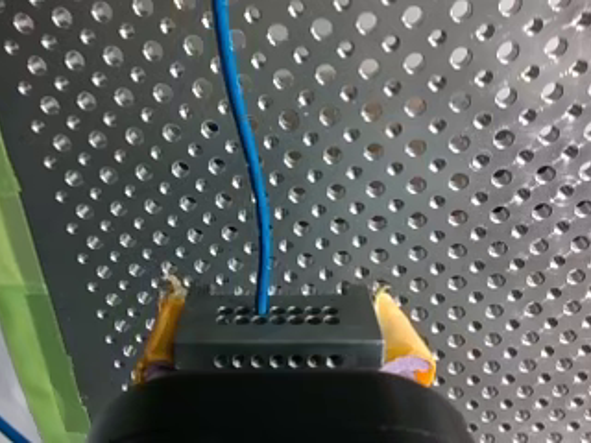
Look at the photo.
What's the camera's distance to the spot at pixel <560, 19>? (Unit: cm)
24.6 cm
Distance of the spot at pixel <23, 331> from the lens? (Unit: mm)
349 mm
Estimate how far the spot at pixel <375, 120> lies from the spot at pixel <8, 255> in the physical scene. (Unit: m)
0.226 m
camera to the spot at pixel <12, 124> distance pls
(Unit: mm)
285 mm
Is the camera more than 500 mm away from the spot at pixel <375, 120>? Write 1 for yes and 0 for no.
0
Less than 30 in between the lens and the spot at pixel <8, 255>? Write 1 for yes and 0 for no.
1
